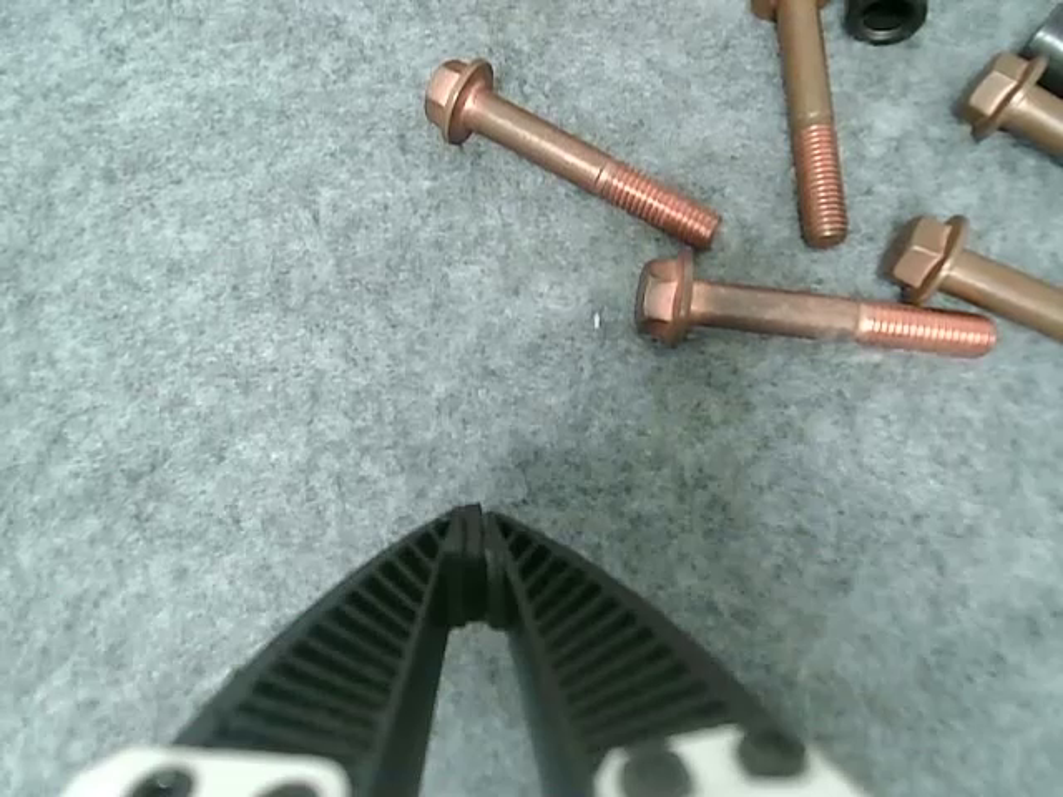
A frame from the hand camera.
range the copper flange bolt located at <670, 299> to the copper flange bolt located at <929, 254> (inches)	2.1
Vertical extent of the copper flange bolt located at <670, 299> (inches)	0.7
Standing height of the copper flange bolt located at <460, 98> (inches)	0.7
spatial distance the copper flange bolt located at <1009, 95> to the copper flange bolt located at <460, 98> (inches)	4.8
